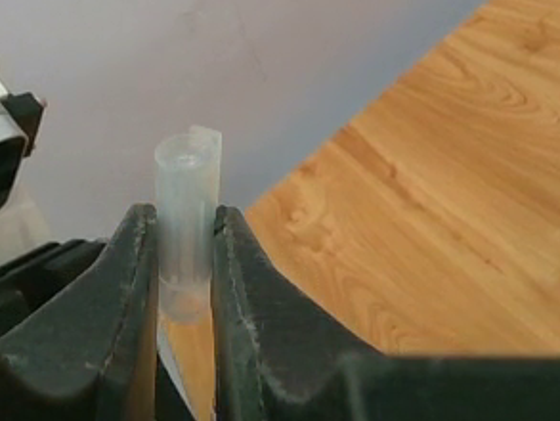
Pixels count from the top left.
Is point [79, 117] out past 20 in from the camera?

yes

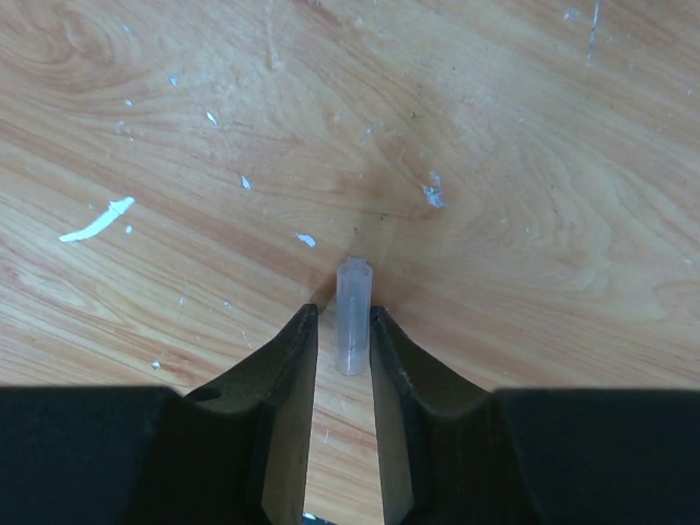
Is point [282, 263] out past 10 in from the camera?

no

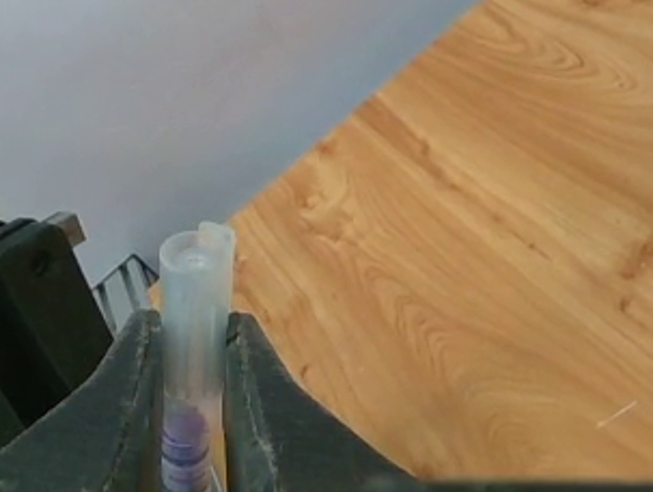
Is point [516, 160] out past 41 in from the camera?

no

